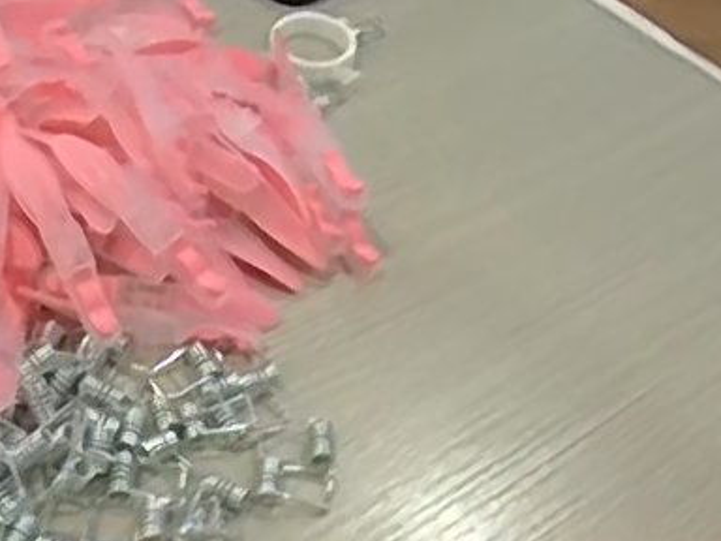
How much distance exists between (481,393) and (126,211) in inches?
5.06

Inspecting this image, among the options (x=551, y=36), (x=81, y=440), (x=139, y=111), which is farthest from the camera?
(x=551, y=36)

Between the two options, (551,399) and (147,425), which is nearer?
(147,425)

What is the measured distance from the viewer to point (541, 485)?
0.32 meters

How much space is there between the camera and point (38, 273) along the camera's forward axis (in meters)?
0.33

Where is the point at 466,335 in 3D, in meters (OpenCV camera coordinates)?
(0.034, 0.022, 0.362)

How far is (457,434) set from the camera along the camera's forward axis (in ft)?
1.09

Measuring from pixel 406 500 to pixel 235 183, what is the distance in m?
0.12

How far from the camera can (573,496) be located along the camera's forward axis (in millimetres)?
324

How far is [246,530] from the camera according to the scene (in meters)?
0.30

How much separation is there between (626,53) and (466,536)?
0.28m

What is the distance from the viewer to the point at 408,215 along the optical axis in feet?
1.30

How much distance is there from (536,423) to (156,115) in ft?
0.53

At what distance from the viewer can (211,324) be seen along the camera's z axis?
33.5cm

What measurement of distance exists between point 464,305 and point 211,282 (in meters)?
0.09

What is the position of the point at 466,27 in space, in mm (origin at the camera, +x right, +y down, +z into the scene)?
(46, -111, 500)

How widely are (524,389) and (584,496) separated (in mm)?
41

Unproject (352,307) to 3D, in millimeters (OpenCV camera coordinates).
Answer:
(-4, 13, 363)

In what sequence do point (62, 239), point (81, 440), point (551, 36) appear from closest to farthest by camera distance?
1. point (81, 440)
2. point (62, 239)
3. point (551, 36)

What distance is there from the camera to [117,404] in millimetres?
311

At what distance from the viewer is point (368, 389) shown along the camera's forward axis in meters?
0.34

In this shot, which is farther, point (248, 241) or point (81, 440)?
point (248, 241)
